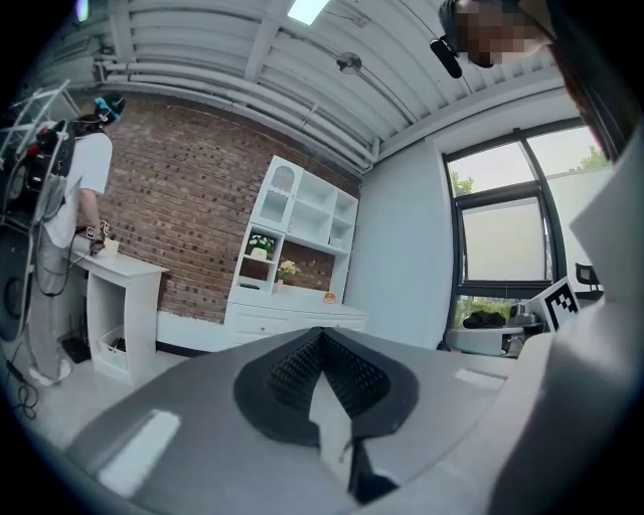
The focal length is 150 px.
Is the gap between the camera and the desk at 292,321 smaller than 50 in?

yep

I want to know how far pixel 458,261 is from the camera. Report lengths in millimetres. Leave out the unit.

1109

